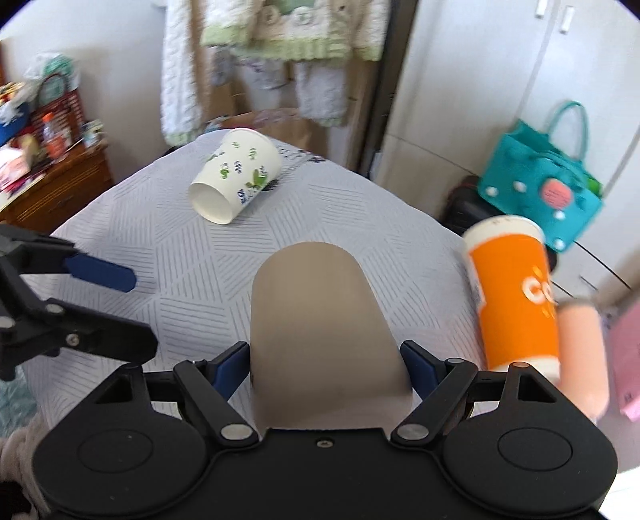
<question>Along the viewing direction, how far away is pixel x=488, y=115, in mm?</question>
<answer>639 millimetres.</answer>
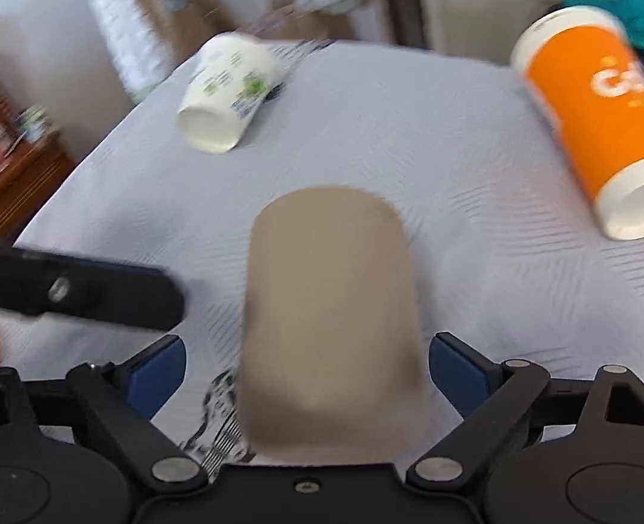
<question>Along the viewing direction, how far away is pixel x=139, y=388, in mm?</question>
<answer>99 millimetres.</answer>
